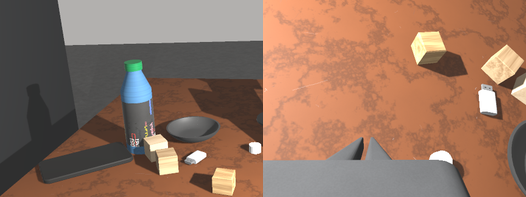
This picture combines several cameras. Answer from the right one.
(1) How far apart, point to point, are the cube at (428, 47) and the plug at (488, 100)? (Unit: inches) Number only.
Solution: 3.8
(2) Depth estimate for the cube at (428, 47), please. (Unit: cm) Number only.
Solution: 22.5
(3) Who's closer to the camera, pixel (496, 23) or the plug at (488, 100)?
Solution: plug at (488, 100)
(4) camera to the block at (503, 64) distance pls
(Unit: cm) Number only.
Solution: 24.5
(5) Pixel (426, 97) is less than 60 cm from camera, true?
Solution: yes
